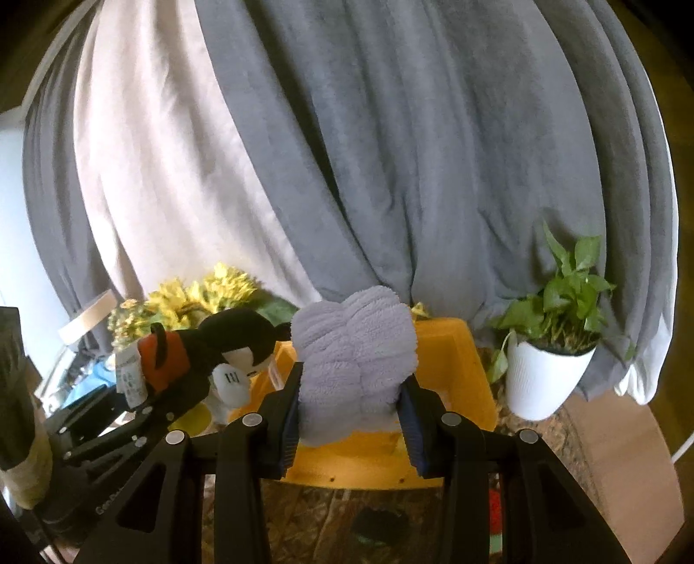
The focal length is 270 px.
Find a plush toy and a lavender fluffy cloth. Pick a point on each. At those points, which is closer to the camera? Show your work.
Plush toy: at (234, 342), depth ≈ 16.2 cm
Lavender fluffy cloth: at (354, 360), depth ≈ 9.8 cm
Compare the depths: 9.8 < 16.2
Answer: lavender fluffy cloth
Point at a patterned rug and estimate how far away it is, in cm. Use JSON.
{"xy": [338, 511], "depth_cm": 27.1}
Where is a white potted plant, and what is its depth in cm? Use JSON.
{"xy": [546, 372], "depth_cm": 26.0}
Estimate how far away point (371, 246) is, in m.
0.402
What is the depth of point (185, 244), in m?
0.446
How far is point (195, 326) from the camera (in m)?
0.332
